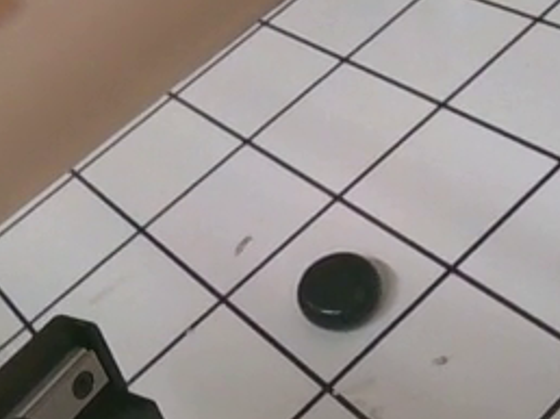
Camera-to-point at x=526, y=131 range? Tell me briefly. Roughly 54.6 centimeters.
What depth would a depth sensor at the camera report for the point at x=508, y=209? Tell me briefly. The point at x=508, y=209 sits about 50.8 centimeters away.
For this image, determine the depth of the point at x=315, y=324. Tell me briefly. Roughly 49.2 centimeters.
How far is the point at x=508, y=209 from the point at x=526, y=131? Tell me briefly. approx 6.5 centimeters
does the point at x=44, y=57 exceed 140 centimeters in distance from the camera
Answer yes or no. no
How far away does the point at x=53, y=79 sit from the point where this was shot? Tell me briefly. 71.2 centimeters, roughly.
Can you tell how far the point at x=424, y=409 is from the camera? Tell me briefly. Its depth is about 43.8 centimeters.
